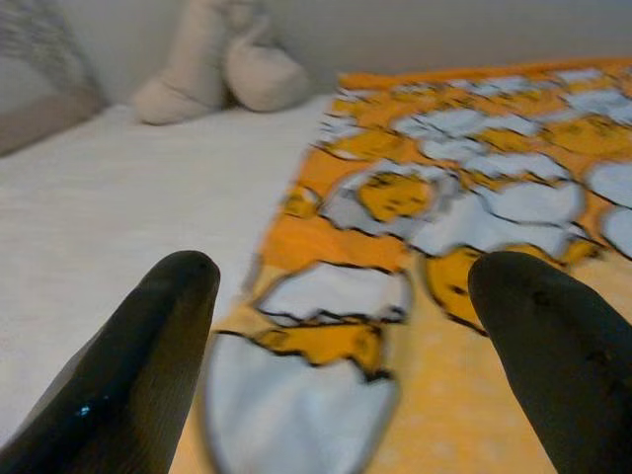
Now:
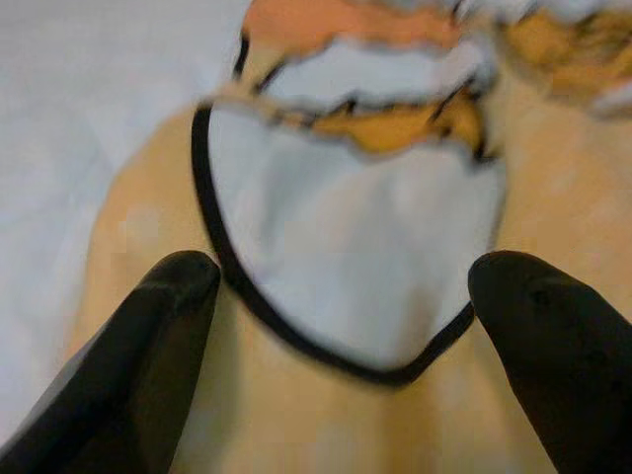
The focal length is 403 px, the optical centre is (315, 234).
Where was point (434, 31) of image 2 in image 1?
[383, 261]
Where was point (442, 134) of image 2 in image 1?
[360, 352]
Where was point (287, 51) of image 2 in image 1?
[284, 272]
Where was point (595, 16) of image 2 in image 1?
hidden
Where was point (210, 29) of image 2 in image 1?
[239, 246]
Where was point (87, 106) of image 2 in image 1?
hidden
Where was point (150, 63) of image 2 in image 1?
hidden
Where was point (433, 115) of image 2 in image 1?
[361, 333]
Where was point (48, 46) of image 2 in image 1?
[132, 255]
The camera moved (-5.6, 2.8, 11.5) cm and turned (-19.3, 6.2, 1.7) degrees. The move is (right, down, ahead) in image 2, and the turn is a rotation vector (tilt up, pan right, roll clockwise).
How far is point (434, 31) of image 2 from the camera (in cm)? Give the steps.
In image 1: (383, 261)
Lens distortion: small
With the camera's turn undone = (383, 261) rotated by (19.3, -6.2, -1.7) degrees = (339, 121)
Parallax in x = 339 - 434 = -95 px
Pixels from centre = 339 - 315 = 24 px
Depth = (focal length * move right - pixels from centre * move ahead) / parallax = (403 * (-5.6) - 24 * 11.5) / (-95) = (-2256.8 - 276) / (-95) = -2532.8 / (-95) = 26.7 cm
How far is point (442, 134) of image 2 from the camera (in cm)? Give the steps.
In image 1: (360, 352)
Lens distortion: small
With the camera's turn undone = (360, 352) rotated by (19.3, -6.2, -1.7) degrees = (316, 212)
Parallax in x = 316 - 442 = -126 px
Pixels from centre = 316 - 315 = 1 px
Depth = (focal length * move right - pixels from centre * move ahead) / parallax = (403 * (-5.6) - 1 * 11.5) / (-126) = (-2256.8 - 11.5) / (-126) = -2268.3 / (-126) = 18.0 cm
